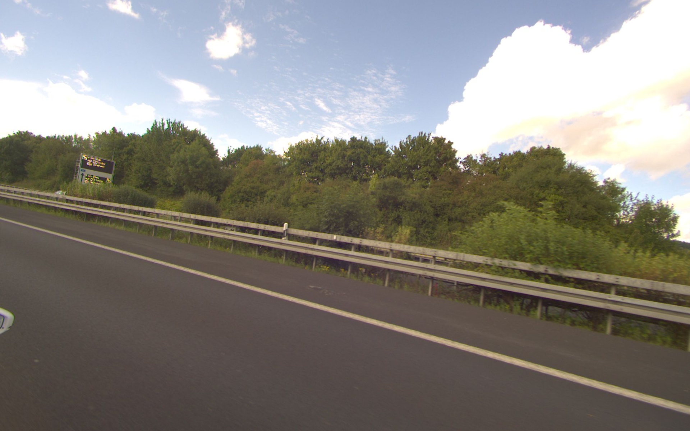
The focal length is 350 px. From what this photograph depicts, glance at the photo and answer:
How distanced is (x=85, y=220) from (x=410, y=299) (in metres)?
20.7

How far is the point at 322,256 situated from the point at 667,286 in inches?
329

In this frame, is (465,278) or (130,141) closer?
(465,278)

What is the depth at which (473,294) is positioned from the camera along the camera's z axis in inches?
401

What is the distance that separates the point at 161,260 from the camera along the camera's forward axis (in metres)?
9.30

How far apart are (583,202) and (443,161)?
13.6 metres

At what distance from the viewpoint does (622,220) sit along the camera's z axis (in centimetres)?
3492

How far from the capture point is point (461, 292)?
33.2 feet

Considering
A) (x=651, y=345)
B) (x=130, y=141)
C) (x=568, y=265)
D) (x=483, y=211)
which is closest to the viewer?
(x=651, y=345)

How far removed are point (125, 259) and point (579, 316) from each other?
11.7 metres

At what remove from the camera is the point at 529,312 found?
9.05 m

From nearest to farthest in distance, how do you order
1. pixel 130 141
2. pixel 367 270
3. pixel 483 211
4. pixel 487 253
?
pixel 487 253 → pixel 367 270 → pixel 483 211 → pixel 130 141

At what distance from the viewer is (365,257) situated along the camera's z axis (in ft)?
34.5

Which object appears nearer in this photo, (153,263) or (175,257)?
(153,263)

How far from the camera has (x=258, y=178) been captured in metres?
47.1

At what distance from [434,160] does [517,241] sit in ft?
98.9

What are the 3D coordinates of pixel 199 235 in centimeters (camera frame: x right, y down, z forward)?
(-708, 47, 1711)

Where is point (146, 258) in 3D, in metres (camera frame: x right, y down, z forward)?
(-5.22, 0.83, 9.26)

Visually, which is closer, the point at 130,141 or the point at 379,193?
the point at 379,193

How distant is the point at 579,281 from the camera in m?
8.63

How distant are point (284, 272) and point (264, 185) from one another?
119 feet

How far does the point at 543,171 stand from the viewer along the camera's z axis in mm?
33249

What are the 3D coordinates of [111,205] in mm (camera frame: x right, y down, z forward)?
(-12190, -989, 18415)
